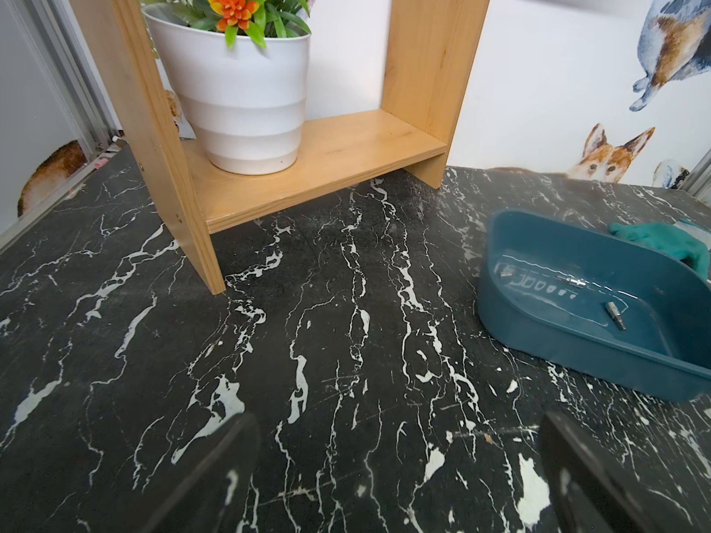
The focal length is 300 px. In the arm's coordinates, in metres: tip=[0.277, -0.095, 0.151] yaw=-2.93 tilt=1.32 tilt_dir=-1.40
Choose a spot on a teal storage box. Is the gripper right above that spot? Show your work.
Teal storage box: pixel (556, 269)
Where the gripper would land: (361, 522)
Offset right in the picture ~ 0.228 m
Offset up in the picture ~ 0.244 m
Picture right, in the arm's axes = (cos(yaw), sin(yaw)) = (cos(-2.93), sin(-2.93)) = (-0.978, -0.210)
Picture up, in the arm's axes = (-sin(yaw), cos(yaw)) = (0.210, -0.978)
Move = offset right * picture right + offset up * picture up = 0.228 * (-0.978, -0.210) + 0.244 * (0.210, -0.978) = (-0.172, -0.287) m
Target = tip + move = (0.277, -0.095) + (-0.172, -0.287) = (0.105, -0.382) m
Length of the move = sqrt((-0.172)**2 + (-0.287)**2) = 0.335 m
Lined up (within 0.02 m)? 0.335 >= 0.02, so no
